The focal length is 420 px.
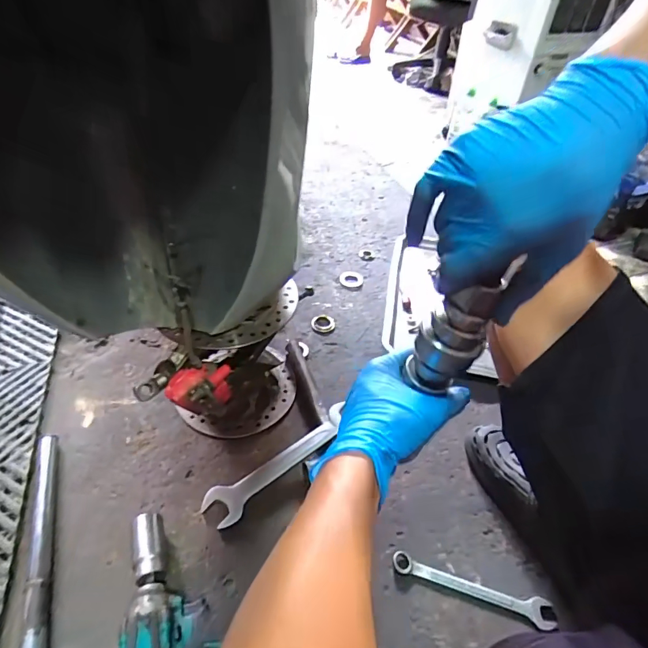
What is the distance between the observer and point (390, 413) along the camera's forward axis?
1.062 feet

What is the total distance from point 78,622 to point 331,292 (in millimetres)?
725

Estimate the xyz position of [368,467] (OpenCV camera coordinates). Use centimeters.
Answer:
(2.9, 9.5, 27.7)

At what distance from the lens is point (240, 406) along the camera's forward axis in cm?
72.1

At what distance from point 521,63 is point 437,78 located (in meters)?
0.760

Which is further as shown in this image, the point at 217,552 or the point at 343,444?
the point at 217,552

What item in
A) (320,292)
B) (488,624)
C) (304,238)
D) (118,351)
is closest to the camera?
(488,624)

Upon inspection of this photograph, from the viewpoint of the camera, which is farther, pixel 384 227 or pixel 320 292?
pixel 384 227

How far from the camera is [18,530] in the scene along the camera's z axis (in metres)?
0.558

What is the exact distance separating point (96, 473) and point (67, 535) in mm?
89

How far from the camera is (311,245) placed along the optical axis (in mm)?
1127

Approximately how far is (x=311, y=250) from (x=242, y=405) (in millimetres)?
524

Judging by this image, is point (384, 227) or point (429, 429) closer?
point (429, 429)

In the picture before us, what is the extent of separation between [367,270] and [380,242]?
0.495 feet

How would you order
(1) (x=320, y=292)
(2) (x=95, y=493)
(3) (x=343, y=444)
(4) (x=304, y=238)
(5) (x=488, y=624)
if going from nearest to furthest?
(3) (x=343, y=444)
(5) (x=488, y=624)
(2) (x=95, y=493)
(1) (x=320, y=292)
(4) (x=304, y=238)

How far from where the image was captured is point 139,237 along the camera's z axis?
0.488 meters

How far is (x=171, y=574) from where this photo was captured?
1.765 feet

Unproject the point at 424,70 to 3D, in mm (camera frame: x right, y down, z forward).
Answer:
(535, -1350, 2223)

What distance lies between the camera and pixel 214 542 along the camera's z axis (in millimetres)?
572

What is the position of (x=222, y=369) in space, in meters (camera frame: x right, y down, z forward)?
(-0.142, 0.064, 0.585)

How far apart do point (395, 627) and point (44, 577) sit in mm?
429

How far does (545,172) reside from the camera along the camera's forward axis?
0.235 m

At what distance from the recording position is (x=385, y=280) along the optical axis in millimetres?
1026
